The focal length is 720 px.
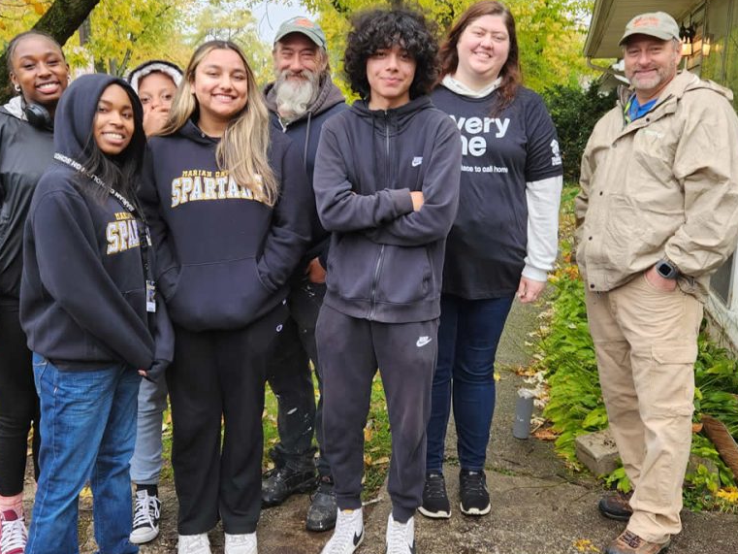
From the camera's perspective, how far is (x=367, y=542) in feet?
10.1

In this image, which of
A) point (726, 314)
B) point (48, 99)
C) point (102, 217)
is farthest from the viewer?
point (726, 314)

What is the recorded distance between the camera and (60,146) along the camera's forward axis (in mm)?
2428

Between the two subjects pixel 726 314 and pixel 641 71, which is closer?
pixel 641 71

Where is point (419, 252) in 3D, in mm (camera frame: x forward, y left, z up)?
(2669, -188, 90)

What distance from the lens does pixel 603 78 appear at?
21.5m

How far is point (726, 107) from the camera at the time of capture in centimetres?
276

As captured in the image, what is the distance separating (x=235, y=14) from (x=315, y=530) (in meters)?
28.1

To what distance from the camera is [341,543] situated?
2.91 m

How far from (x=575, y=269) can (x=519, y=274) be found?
5.36 metres

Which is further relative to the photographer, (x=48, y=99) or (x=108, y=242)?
(x=48, y=99)

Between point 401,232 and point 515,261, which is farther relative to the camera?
point 515,261

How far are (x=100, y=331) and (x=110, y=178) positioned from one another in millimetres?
543

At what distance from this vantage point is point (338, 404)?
2809mm

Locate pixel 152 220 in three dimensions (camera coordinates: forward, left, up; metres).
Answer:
(2.76, 0.83, 0.22)

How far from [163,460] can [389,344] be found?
1967 millimetres

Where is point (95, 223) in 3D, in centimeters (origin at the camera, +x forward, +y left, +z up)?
(243, 93, 18)

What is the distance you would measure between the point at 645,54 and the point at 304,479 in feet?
8.02

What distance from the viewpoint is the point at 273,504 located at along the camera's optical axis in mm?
3374

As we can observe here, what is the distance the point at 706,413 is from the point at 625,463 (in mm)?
1164

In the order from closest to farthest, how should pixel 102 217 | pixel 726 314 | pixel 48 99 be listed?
pixel 102 217 < pixel 48 99 < pixel 726 314

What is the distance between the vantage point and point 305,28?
309cm

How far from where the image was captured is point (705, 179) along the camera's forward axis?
2.69 meters
